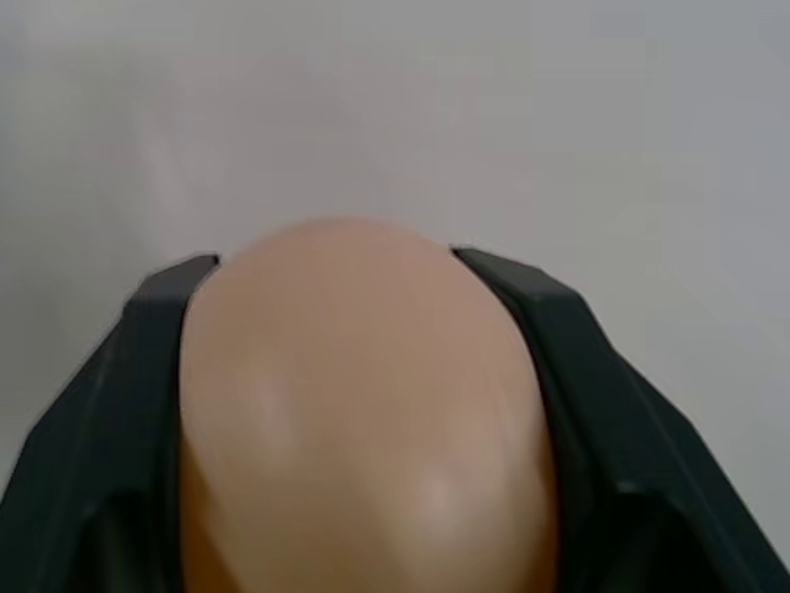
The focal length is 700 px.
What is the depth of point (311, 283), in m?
0.070
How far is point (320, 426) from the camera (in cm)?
5.9
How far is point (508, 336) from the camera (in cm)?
6.9
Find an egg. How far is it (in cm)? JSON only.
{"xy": [371, 491], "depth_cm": 5.7}
